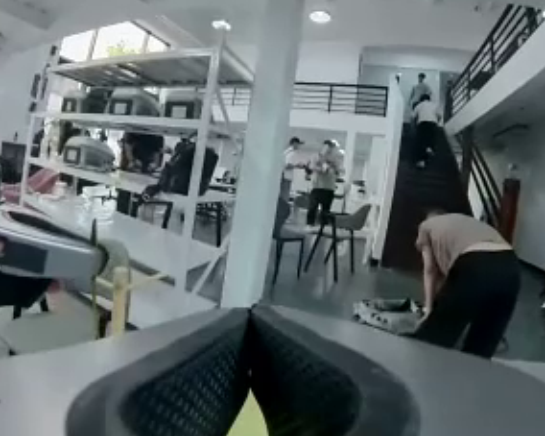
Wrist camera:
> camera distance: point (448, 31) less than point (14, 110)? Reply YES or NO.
NO.
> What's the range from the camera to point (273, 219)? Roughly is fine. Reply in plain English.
Relative to the camera, point (273, 219) sits at a depth of 2.1 m.
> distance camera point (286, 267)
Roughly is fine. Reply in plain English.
Point (286, 267) has a depth from the camera of 3.0 m.
